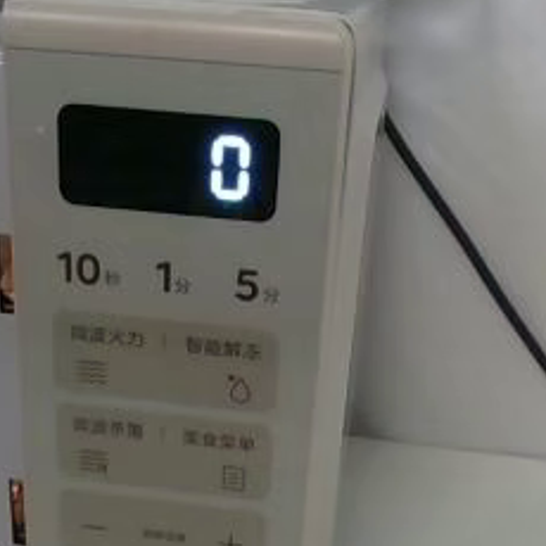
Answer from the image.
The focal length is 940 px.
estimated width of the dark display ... 2.4 cm
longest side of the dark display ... 5.4 cm
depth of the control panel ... 24.9 cm
